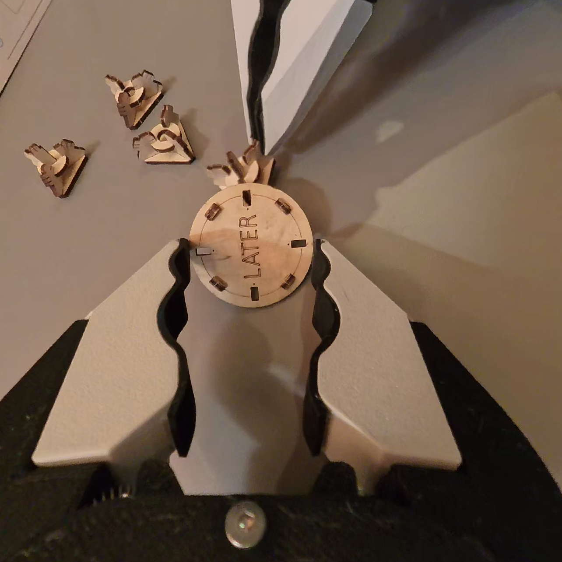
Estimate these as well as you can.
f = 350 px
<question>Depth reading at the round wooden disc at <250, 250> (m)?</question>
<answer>About 0.150 metres.</answer>
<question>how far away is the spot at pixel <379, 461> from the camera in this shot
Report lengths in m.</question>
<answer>About 0.064 metres.</answer>
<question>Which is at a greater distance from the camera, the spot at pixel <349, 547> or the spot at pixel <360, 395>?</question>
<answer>The spot at pixel <360, 395>.</answer>
